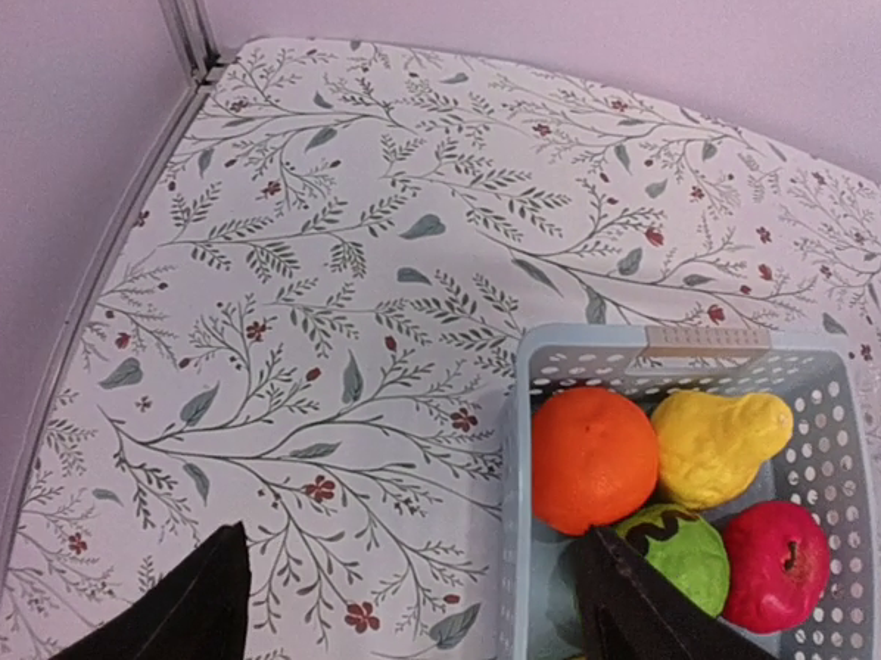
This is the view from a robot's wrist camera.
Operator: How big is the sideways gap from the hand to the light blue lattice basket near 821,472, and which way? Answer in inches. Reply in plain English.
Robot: Compared with the fingertips, the light blue lattice basket near 821,472 sits off to the side by 9.6 in to the right.
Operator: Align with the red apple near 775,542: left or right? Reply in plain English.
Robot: To grasp the red apple near 775,542, the jaws have to slide right.
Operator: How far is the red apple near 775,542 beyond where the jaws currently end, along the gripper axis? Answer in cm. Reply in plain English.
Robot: The approach depth from the fingertips to the red apple near 775,542 is about 5.6 cm.
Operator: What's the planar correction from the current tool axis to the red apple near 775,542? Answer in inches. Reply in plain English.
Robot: The alignment correction needed for the red apple near 775,542 in the gripper frame is 7.3 in to the right and 4.2 in down.
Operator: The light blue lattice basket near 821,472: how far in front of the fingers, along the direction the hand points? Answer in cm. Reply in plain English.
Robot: The forward distance from the fingertips along the tool axis to the light blue lattice basket near 821,472 is 9.2 cm.
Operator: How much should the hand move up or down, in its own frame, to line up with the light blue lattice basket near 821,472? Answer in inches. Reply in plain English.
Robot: The gripper's vertical error to the light blue lattice basket near 821,472, expressed in its own frame, is 3.9 in down.
